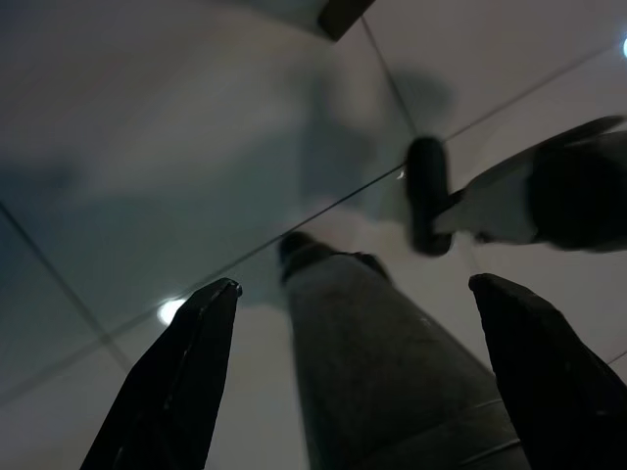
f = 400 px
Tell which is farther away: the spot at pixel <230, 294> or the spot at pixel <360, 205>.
the spot at pixel <360, 205>
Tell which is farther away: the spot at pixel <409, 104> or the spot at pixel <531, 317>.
the spot at pixel <409, 104>
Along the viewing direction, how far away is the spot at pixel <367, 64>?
about 635 millimetres
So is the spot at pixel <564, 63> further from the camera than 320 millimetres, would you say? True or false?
true
